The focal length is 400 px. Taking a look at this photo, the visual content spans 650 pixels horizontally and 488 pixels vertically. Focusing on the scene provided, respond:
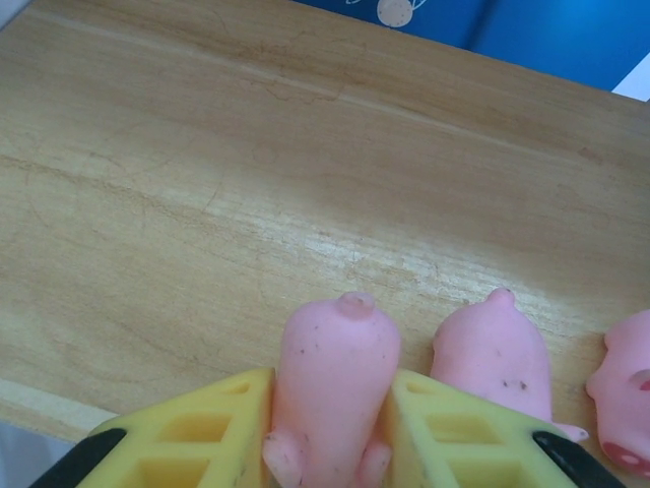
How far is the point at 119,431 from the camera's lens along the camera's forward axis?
0.063 m

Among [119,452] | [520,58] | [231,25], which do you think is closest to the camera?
[119,452]

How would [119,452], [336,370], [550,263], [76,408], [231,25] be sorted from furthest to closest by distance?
[231,25] > [550,263] > [76,408] > [336,370] > [119,452]

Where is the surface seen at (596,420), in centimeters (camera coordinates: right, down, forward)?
(8.2, 5.3, 11.8)

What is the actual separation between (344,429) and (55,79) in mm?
165

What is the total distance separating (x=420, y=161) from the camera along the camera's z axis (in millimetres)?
155

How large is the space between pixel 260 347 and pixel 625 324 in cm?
11.2

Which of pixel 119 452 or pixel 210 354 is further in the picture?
pixel 210 354

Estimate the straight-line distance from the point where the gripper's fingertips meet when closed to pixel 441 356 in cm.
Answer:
3.6

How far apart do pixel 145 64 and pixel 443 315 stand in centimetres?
15.0

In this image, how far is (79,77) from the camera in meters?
0.154

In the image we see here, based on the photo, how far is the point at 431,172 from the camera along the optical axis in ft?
0.503

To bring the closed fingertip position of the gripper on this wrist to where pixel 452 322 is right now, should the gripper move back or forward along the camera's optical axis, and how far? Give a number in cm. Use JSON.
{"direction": "forward", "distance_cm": 2.0}

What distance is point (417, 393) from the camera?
0.251 ft

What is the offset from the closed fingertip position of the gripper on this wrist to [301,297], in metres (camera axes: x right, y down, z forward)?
(-0.008, -0.017, 0.031)

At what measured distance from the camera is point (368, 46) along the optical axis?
182 mm

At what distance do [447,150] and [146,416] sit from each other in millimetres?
138

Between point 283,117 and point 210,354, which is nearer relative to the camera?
point 210,354

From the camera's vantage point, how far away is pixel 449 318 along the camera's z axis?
118 mm

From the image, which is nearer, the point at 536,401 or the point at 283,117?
the point at 536,401

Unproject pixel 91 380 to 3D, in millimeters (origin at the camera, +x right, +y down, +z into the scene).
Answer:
(-63, 37, 108)

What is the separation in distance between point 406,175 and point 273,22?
9.7cm

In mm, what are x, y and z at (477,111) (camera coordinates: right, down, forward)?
(67, -57, 171)

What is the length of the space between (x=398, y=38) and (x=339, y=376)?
167 mm

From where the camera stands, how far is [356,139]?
0.513 ft

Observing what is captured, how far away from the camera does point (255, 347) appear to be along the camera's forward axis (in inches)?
4.60

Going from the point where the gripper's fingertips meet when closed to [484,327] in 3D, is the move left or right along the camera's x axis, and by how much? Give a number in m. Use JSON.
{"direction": "right", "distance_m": 0.042}
